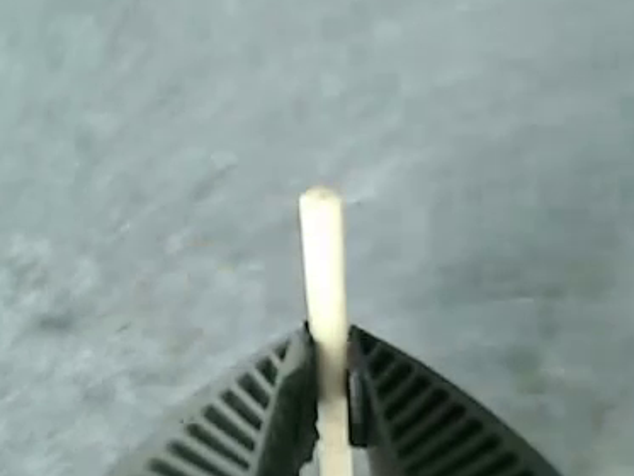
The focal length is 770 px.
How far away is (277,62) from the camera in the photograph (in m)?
0.215

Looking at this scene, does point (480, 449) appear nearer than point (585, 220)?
Yes

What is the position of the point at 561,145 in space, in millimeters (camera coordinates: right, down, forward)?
(75, -28, 230)

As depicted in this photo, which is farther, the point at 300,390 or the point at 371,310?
the point at 371,310

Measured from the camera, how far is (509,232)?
23.2cm

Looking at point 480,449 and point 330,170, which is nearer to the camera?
point 480,449

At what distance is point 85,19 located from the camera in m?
0.207

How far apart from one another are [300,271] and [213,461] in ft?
0.429

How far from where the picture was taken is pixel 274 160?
219 mm

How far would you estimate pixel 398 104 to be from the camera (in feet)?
0.726

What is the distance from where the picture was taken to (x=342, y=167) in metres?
0.222

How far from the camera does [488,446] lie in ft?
0.314

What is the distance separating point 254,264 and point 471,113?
0.078 metres

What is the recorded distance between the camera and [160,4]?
20.8 cm

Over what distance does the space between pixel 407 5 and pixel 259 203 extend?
0.228 ft

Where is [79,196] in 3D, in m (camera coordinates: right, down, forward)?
(-0.063, -0.011, 0.214)

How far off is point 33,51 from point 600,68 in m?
0.159

